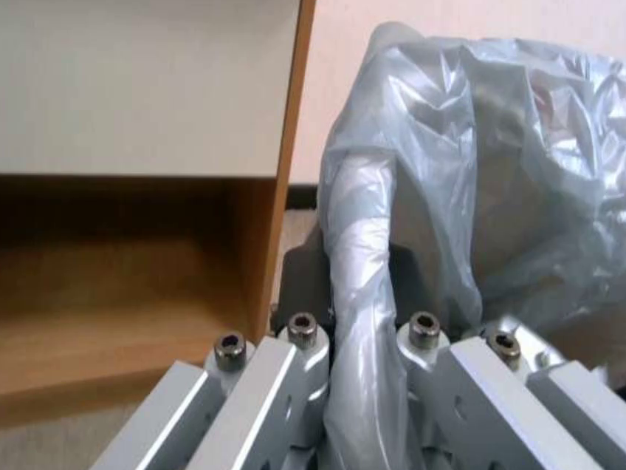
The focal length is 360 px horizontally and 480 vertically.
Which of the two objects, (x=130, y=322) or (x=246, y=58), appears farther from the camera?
(x=130, y=322)

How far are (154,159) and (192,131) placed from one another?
38 millimetres

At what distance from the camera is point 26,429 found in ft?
1.402

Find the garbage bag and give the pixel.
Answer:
(501, 161)

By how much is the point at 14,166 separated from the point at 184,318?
263 mm

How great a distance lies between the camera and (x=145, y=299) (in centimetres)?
50.3

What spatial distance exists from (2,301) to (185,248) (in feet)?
0.773

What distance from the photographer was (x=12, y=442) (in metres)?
0.416

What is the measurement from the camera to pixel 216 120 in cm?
31.0

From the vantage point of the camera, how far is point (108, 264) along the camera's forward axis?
52.7 cm

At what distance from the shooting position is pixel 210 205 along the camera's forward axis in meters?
0.673

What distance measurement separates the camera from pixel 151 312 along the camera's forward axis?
0.491m

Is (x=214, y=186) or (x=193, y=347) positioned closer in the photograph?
(x=193, y=347)

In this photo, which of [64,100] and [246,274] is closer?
[64,100]

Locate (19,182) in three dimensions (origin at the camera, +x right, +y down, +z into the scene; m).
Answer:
(-0.466, -0.063, 0.559)

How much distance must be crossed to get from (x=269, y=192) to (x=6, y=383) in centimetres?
33.0

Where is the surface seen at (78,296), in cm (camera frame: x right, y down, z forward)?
(-31.8, 6.2, 48.0)

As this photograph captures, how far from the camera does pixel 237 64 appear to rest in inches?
11.45
